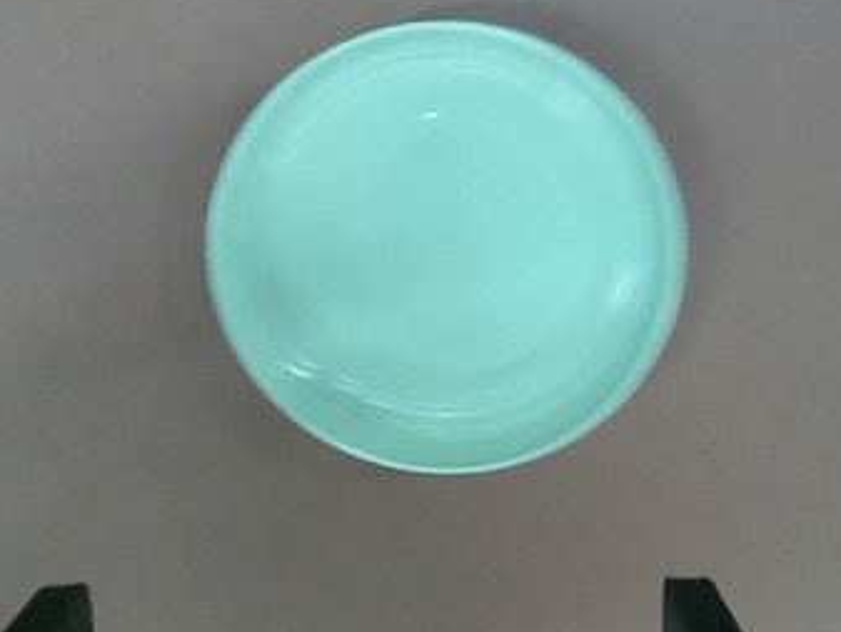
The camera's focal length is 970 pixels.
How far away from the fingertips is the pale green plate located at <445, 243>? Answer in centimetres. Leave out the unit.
26.7
